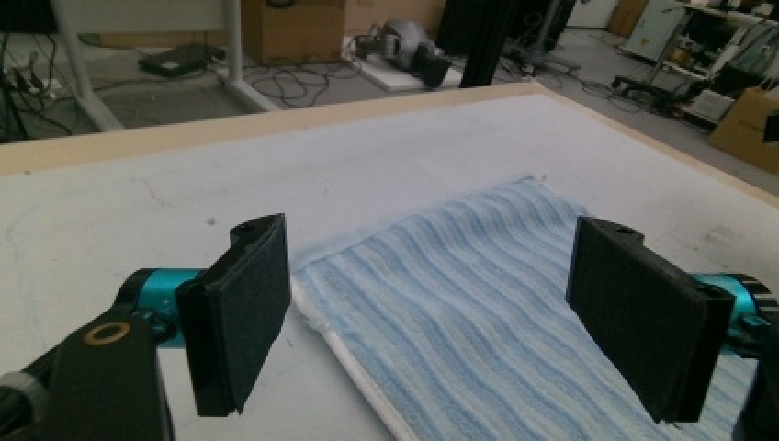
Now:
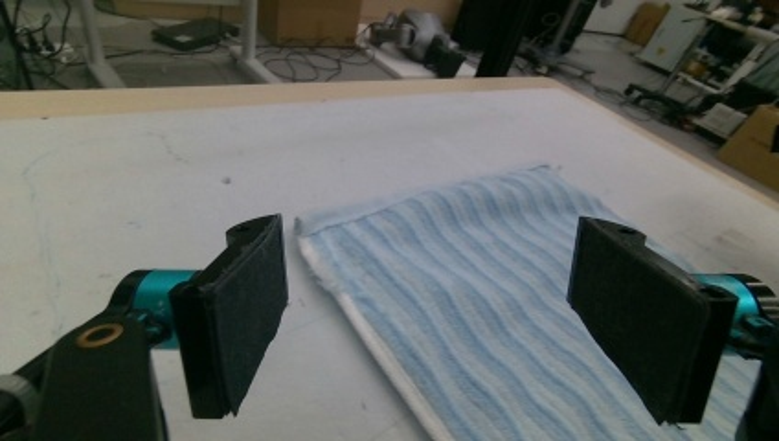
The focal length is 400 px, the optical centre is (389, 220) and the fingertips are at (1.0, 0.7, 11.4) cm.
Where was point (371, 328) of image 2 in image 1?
[359, 365]
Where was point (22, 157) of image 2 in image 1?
[6, 215]
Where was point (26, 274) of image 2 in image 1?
[11, 339]
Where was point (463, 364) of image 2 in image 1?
[454, 394]
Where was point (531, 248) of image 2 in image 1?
[518, 265]
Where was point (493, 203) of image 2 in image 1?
[477, 221]
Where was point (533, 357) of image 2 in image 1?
[524, 380]
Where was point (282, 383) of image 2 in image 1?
[271, 430]
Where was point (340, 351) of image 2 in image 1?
[329, 392]
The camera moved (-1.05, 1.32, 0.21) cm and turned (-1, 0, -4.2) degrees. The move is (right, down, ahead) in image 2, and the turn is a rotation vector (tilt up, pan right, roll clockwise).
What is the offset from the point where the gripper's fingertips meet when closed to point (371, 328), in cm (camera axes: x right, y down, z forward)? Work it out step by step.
Match in image 1: (359, 365)
Lens distortion: small
With the camera's turn undone = (359, 365) rotated by (1, 0, 4.2) degrees = (349, 355)
Parallax in y = 355 − 328 = 27 px
Pixels from centre = 355 − 220 = 135 px
Depth = (focal length × move down − pixels from centre × move ahead) / parallax = (400 × 1.32 − 135 × 0.21) / 27 = (528 − 28.35) / 27 = 499.65 / 27 = 18.5 cm
Right of the camera = (x − centre x) × depth / focal length = (371 − 389) × 18.5 / 400 = -0.8 cm
Down from the camera = (y − centre y) × depth / focal length = (328 − 220) × 18.5 / 400 = 5.0 cm
Offset = (right, down, depth) − fingertips = (-0.8, 5.0, 18.5) − (1.0, 0.7, 11.4) = (-1.8, 4.3, 7.1) cm
If I closed now, would that point be between the fingertips? no
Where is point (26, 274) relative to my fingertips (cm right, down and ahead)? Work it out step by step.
Match in image 1: (11, 339)
Lens distortion: small
With the camera's turn undone = (11, 339) rotated by (1, 0, 4.2) degrees = (5, 304)
Parallax in y = 304 − 274 = 30 px
Pixels from centre = 304 − 220 = 84 px
Depth = (focal length × move down − pixels from centre × move ahead) / parallax = (400 × 1.32 − 84 × 0.21) / 30 = (528 − 17.64) / 30 = 510.36 / 30 = 17.0 cm
Right of the camera ≈ -15.6 cm
Down from the camera ≈ 2.3 cm
Offset = (right, down, depth) − fingertips = (-15.6, 2.3, 17.0) − (1.0, 0.7, 11.4) = (-16.6, 1.6, 5.6) cm
If I closed now, would that point be between the fingertips? no
